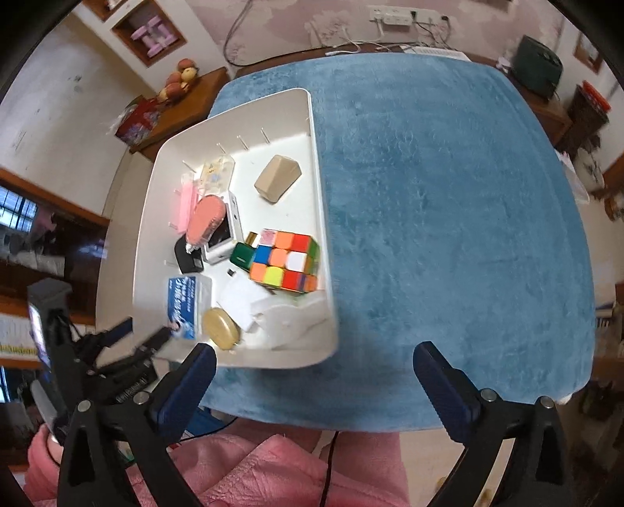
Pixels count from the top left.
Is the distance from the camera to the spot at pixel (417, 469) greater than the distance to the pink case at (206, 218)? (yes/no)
yes

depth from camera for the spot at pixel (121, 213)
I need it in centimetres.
137.0 centimetres

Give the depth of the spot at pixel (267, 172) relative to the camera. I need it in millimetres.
260 millimetres

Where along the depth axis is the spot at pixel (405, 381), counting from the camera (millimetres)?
221 millimetres

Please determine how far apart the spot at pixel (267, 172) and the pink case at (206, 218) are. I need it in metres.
0.092 metres

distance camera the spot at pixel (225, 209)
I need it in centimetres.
27.7 centimetres

